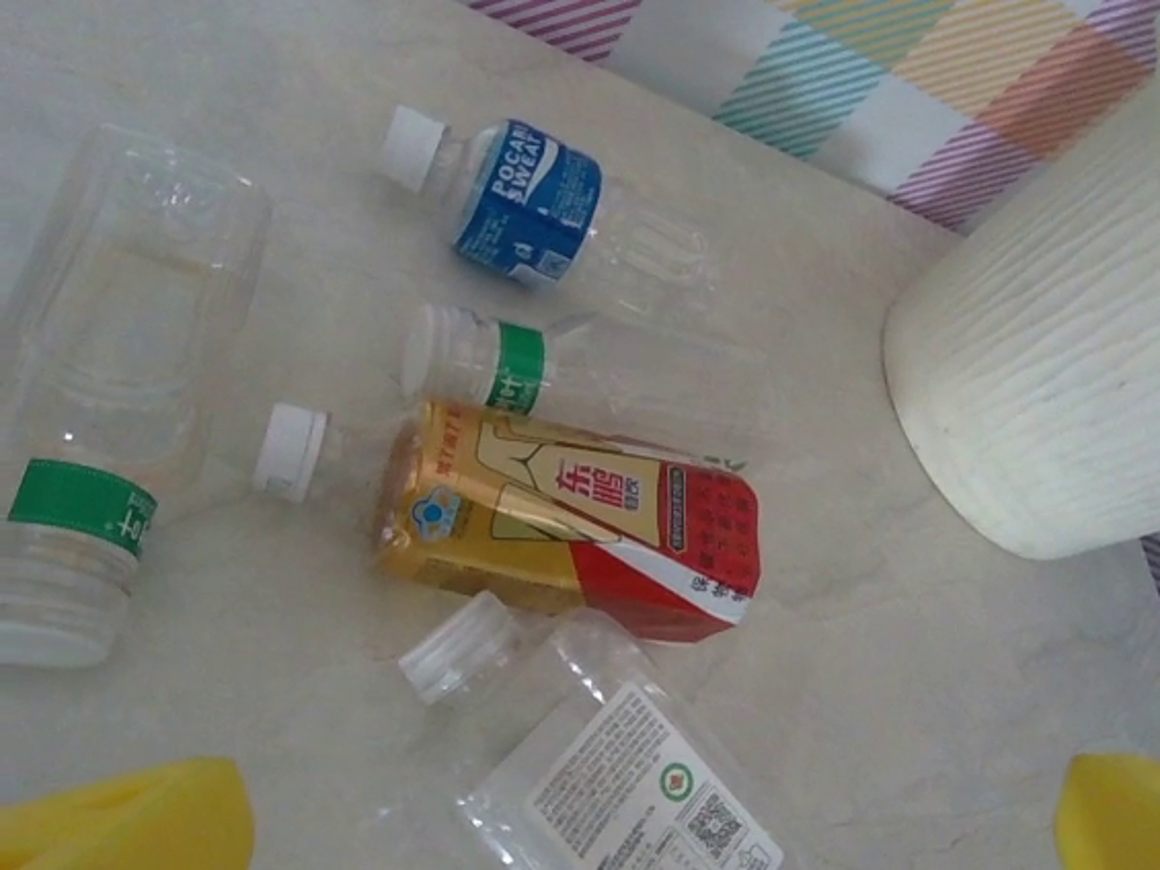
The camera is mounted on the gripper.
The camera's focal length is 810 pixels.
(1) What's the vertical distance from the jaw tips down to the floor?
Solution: The tips are 20.6 cm up.
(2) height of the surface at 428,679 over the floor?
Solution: It's 3.3 cm up.
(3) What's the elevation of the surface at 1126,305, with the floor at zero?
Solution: It's 15.1 cm up.
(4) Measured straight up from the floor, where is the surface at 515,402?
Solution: It's 3.6 cm up.
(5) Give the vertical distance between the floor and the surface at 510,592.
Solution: Its height is 3.4 cm.
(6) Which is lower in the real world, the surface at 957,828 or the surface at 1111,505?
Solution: The surface at 957,828 is lower.
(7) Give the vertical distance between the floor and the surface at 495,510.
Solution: It's 6.1 cm up.
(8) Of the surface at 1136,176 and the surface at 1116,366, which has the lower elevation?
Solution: The surface at 1116,366 is lower.
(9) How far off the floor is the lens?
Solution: It's 29.0 cm up.
